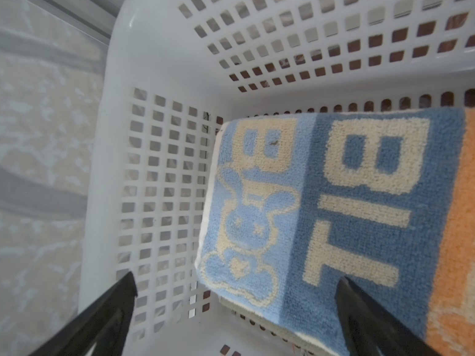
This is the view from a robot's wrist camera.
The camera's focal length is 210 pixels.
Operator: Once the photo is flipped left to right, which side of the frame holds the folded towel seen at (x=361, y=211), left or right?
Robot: Left
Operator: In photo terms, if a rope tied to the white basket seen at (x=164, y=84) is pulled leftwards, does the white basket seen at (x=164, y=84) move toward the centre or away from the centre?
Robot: Away from the centre
